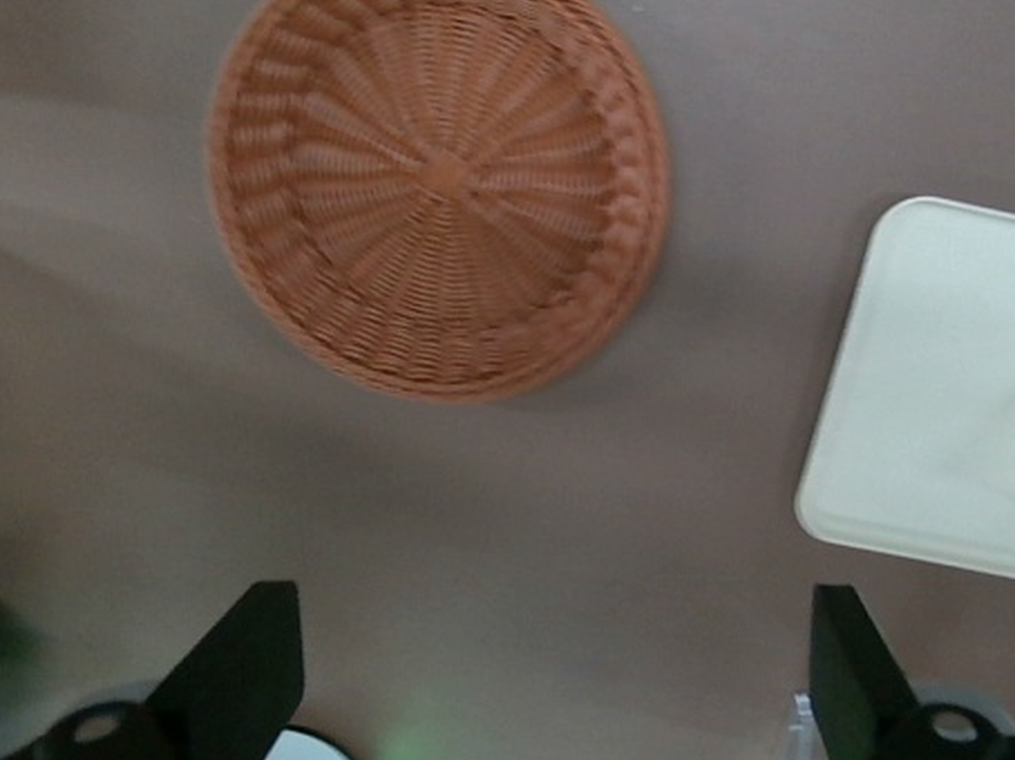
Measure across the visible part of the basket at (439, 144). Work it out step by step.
Actual size ≈ 29.1 cm
Edge pixels: (211, 169), (667, 169)
Size in the image = 667 - 211 = 456 px
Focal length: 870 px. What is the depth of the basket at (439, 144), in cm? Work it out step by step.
Distance from the camera = focal length · actual size / size in the image = 870 · 29.1 / 456 = 55.5 cm
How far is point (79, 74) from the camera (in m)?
0.591
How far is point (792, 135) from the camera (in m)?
0.585
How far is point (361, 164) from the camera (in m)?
0.589
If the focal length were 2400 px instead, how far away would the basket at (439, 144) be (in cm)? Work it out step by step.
Distance from the camera = focal length · actual size / size in the image = 2400 · 29.1 / 456 = 153.2 cm
